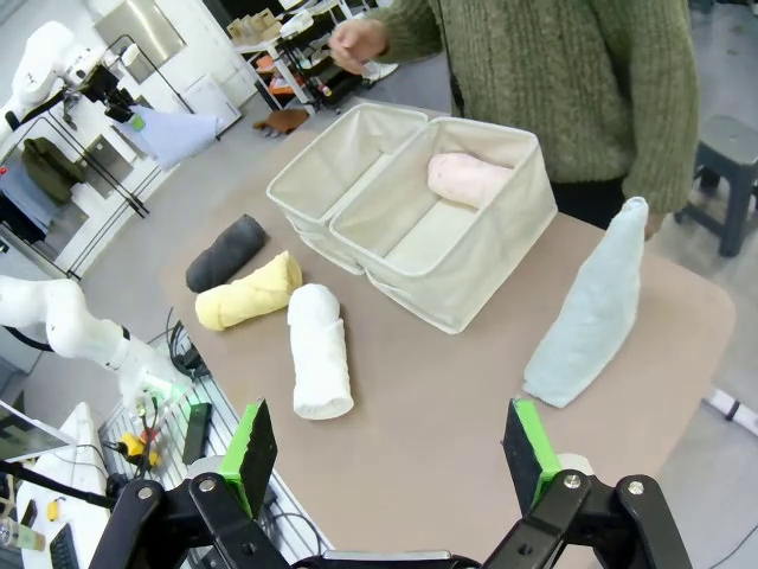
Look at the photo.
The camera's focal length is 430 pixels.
In the real world, how wide is the white roll near [316, 326] (centimeters)? -> about 7.7 cm
What's the camera depth reading for the white roll near [316, 326] (centimeters)? -> about 63.8 cm
I'm wondering whether the yellow roll near [262, 293] is less wide than 18 cm. Return a boolean. -> true
What distance separates the yellow roll near [262, 293] from the camera (centimeters)? -> about 75.1 cm
